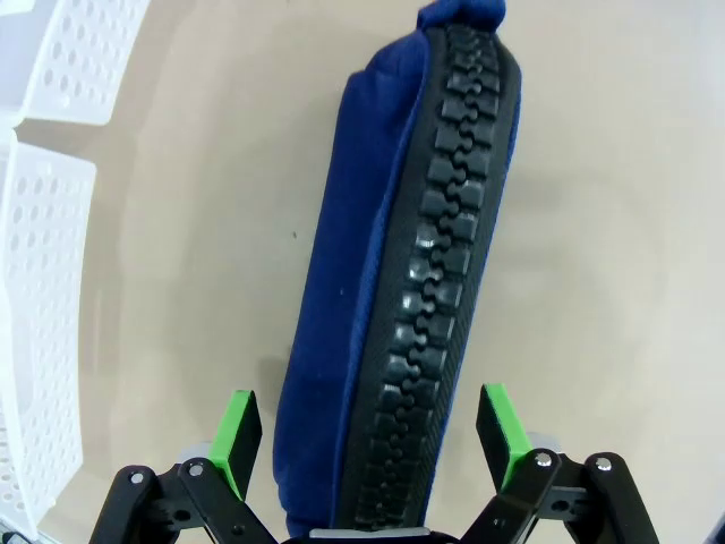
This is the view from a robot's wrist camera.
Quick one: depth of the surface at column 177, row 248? 189 millimeters
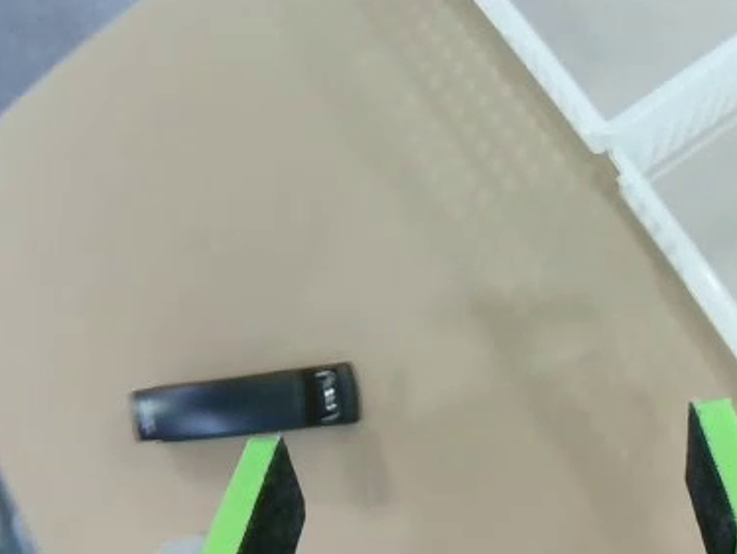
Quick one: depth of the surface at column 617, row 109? 365 millimeters
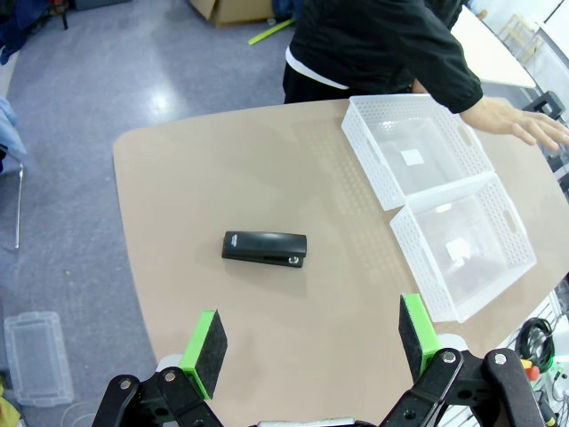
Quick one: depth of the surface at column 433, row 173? 630 millimeters
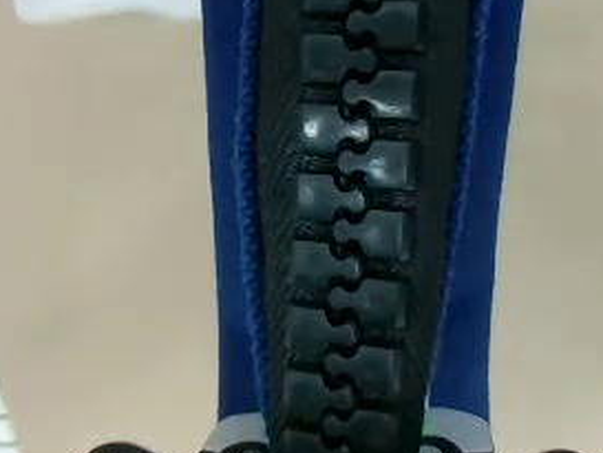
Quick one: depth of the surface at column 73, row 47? 400 millimeters
